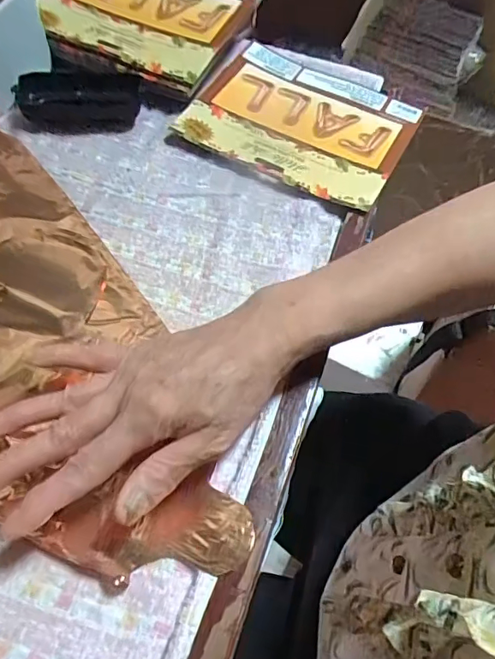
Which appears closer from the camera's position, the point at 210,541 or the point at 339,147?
the point at 210,541

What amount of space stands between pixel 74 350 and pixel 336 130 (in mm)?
314

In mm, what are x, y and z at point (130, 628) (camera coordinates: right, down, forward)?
(-62, 158, 262)

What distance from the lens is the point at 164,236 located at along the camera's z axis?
0.404 metres

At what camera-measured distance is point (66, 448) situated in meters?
0.269

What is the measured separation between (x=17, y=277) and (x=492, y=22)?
1.150m

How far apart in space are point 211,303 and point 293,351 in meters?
0.105

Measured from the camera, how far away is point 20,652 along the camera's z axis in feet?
0.845

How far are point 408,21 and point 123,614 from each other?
1141 millimetres

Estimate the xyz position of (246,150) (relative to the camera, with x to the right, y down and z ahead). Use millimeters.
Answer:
(-1, -160, 444)

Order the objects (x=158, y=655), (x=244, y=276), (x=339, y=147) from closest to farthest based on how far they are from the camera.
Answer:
(x=158, y=655) < (x=244, y=276) < (x=339, y=147)

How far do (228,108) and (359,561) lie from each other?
0.402m

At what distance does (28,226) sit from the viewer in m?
0.394

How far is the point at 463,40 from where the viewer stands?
1.063 metres

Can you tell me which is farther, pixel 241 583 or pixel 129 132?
pixel 129 132

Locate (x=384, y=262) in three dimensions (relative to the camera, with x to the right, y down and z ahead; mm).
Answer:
(84, -41, 305)

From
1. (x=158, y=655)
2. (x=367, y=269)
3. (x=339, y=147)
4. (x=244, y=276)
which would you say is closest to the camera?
(x=158, y=655)

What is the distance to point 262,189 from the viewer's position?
0.431m

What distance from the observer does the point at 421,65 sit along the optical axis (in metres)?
0.954

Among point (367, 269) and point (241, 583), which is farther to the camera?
point (367, 269)

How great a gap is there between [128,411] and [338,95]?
387 millimetres

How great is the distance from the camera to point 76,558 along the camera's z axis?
275mm

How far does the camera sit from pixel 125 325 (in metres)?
0.357
